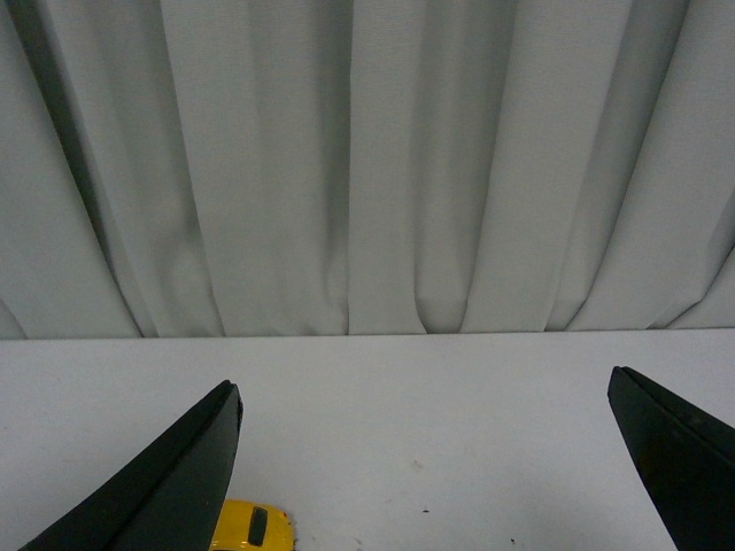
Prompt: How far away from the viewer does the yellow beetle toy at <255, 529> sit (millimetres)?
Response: approx. 305 mm

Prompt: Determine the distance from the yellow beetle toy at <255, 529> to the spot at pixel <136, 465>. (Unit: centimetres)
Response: approx. 27.1 cm

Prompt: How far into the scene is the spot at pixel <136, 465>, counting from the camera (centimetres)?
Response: approx. 7.5 cm

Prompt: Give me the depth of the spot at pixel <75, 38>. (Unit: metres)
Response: approx. 0.345 m

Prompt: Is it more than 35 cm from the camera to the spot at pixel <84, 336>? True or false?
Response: true

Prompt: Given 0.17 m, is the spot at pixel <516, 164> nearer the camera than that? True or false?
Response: false

